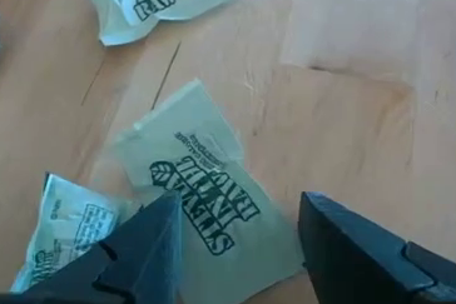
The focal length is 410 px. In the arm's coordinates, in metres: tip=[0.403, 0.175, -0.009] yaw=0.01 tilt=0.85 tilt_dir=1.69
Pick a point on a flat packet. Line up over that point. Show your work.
Flat packet: pixel (188, 165)
Where the gripper would land: (251, 213)
Gap right in the image ≈ -0.017 m
Gap up in the image ≈ 0.013 m
Image right, in the arm's axes = (cos(yaw), sin(yaw)) = (cos(0.01), sin(0.01)) = (1.000, 0.010)
Image up, in the arm's axes = (-sin(yaw), cos(yaw)) = (-0.010, 1.000)
Move = gap right · image right + gap up · image up = -0.017 · (1.000, 0.010) + 0.013 · (-0.010, 1.000) = (-0.017, 0.013) m
Target = tip + move = (0.403, 0.175) + (-0.017, 0.013) = (0.386, 0.188) m
Length of the move = √((-0.017)² + 0.013²) = 0.021 m
Lined up already (within 0.02 m)? 0.021 ≥ 0.02, so no
